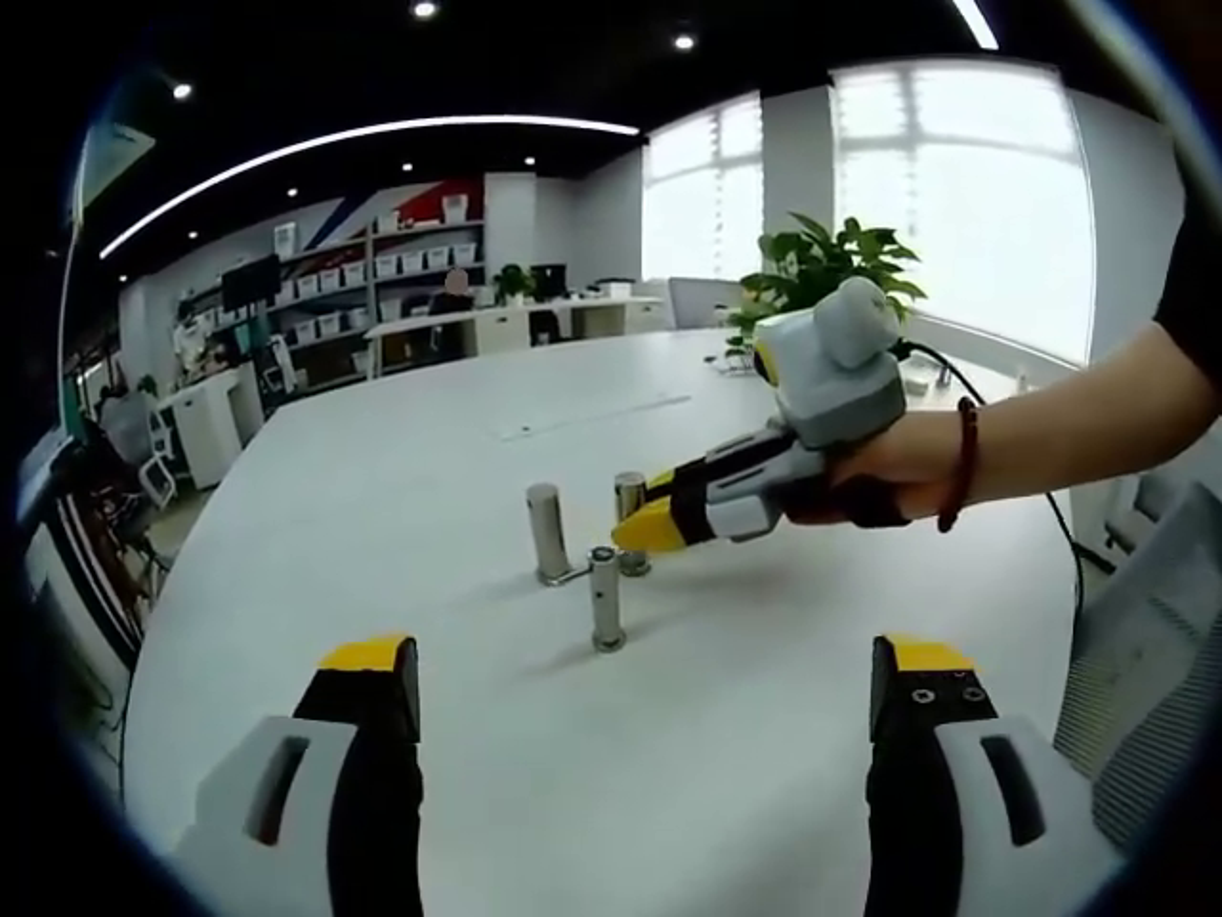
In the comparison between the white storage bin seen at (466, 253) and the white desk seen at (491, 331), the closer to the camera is the white desk.
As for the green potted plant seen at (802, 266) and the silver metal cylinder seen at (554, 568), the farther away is the green potted plant.
